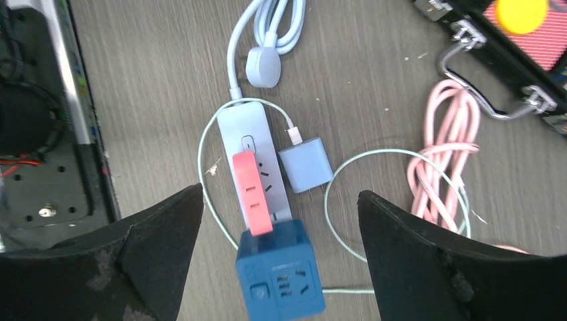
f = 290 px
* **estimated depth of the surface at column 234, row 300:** 30.4 centimeters
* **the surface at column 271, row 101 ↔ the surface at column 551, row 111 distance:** 28.0 centimeters
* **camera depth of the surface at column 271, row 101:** 29.1 centimeters
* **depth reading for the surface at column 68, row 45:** 26.9 centimeters
